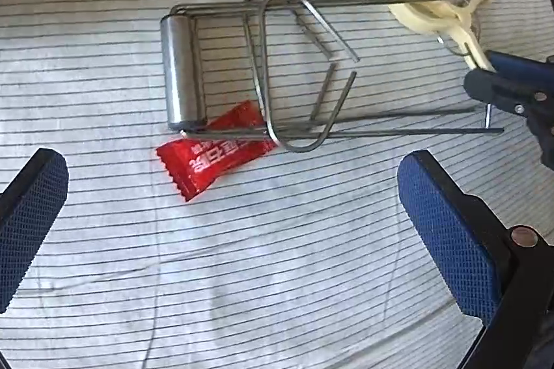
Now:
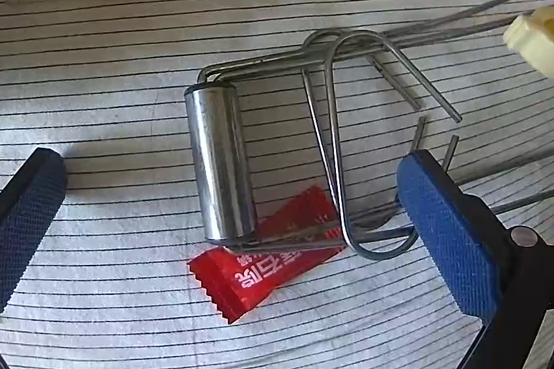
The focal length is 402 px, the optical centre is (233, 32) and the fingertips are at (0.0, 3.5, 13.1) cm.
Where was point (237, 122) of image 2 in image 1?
[196, 45]
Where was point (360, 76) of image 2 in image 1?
[286, 31]
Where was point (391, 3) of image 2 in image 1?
out of view
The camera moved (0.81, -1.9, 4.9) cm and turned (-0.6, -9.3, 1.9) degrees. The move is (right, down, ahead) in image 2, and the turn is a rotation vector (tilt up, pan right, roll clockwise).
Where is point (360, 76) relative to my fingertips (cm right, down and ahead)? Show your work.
Match in image 1: (286, 31)
Lens distortion: small
Corrected for the turn = (286, 31) rotated by (0.6, 9.3, -1.9) degrees = (354, 24)
Disparity in y = 24 - 76 = -52 px
Pixels from centre = 24 - 32 = -8 px
Depth = (focal length * move down - pixels from centre * move ahead) / disparity = (402 * (-1.9) - (-8) * 4.9) / (-52) = (-763.8 - (-39.2)) / (-52) = -724.6 / (-52) = 13.9 cm
Right of the camera: about 4.6 cm
Down from the camera: about 1.6 cm
Offset = (right, down, depth) - fingertips = (4.6, 1.6, 13.9) - (0.0, 3.5, 13.1) = (4.6, -1.9, 0.8) cm
Is that point where the fingertips would close? maybe
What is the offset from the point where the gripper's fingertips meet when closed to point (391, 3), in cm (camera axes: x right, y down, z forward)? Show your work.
Match in image 1: out of view, so can't triangulate
Estimated depth: about 14.8 cm
Right of the camera: about 6.2 cm
Down from the camera: about -1.1 cm
Offset = (right, down, depth) - fingertips = (6.2, -1.1, 14.8) - (0.0, 3.5, 13.1) = (6.2, -4.6, 1.7) cm
Is that point where the fingertips would close? no
